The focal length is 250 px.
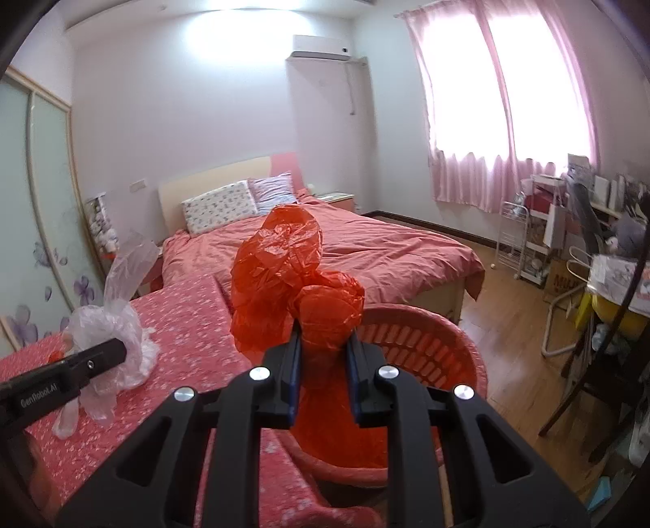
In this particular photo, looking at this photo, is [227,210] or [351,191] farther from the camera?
[351,191]

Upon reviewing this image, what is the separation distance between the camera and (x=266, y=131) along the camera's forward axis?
2395 millimetres

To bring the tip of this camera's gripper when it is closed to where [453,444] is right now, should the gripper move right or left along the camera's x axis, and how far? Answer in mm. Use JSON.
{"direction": "right", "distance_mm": 36}

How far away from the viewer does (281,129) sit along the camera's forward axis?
247.5cm

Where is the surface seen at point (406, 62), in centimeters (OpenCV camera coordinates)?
(96.2, -238.1, 208.1)

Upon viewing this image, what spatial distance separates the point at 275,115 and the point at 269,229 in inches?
111.13

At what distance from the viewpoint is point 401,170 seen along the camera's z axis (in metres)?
2.858

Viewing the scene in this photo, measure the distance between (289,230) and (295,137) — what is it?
112.62 inches

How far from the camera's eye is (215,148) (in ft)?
7.168

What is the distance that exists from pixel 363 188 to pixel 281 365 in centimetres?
342.0

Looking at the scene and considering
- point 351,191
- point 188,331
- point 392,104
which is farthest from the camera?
point 351,191

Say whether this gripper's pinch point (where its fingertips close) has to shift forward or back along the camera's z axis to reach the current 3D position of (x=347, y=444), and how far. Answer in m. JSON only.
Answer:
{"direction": "back", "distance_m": 0.041}

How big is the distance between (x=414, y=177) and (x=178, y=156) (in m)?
2.626

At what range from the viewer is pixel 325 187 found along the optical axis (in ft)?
9.795

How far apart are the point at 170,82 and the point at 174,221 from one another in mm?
1518

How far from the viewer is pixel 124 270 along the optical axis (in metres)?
0.147

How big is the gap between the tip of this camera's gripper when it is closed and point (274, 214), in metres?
0.083

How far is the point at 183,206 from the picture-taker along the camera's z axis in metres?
2.021

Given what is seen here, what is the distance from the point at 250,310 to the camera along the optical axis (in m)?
0.131

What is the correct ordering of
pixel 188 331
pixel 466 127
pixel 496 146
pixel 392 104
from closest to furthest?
pixel 188 331 → pixel 496 146 → pixel 466 127 → pixel 392 104

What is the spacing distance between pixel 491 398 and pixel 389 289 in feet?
2.412

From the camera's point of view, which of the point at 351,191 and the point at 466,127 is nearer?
the point at 466,127

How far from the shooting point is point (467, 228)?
7.673 ft

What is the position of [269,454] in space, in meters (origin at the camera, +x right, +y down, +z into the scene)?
(-0.053, 0.184, 0.189)

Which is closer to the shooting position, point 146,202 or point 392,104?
point 146,202

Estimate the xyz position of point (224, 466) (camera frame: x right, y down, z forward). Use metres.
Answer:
(-0.023, 0.046, 0.040)

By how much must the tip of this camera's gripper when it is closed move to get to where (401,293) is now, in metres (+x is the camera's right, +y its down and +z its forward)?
(0.286, 0.066, 0.773)
